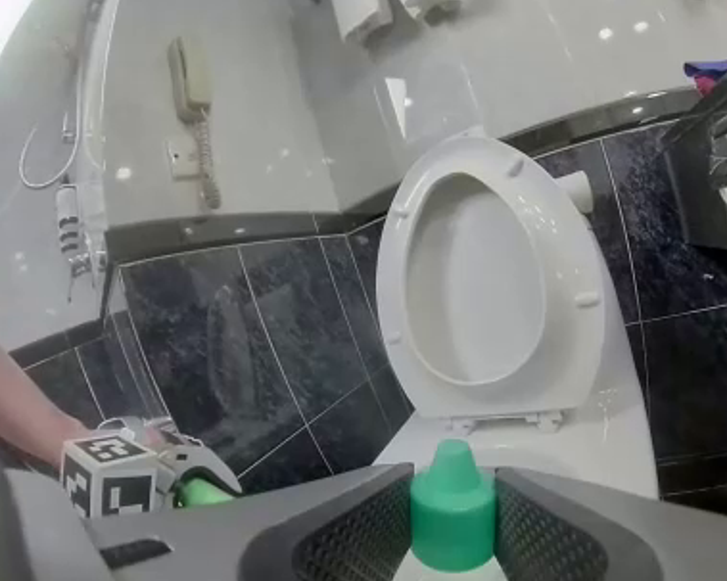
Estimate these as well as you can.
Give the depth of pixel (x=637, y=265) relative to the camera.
0.413 meters

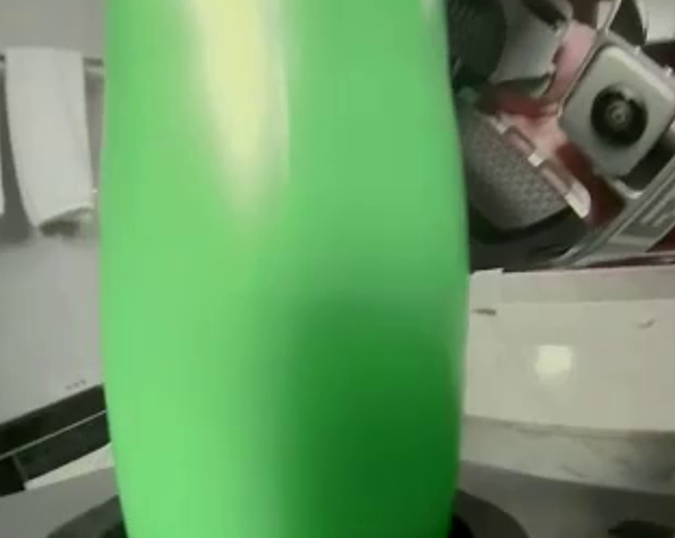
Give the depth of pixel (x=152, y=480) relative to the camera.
0.043 meters

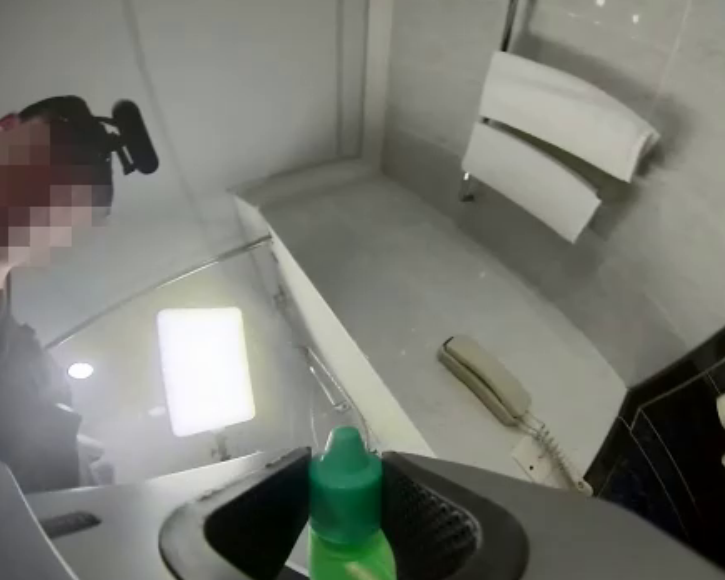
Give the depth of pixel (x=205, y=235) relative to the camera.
0.904 meters

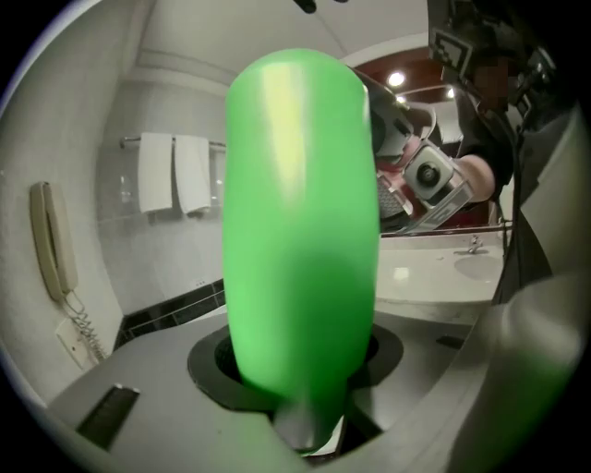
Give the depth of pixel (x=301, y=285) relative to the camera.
0.044 meters

